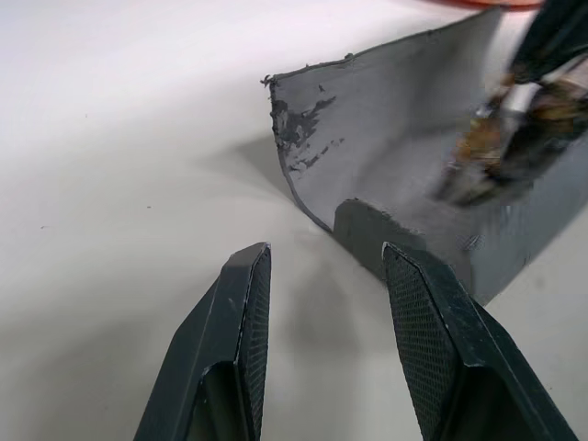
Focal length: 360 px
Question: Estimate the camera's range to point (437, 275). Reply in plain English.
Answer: The distance between the lens and point (437, 275) is 3.0 in.

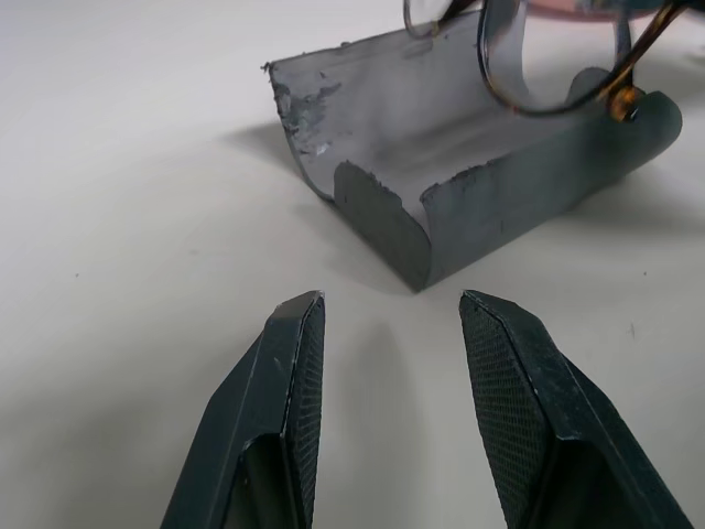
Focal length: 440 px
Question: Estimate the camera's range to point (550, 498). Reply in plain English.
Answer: The distance between the lens and point (550, 498) is 2.6 in.

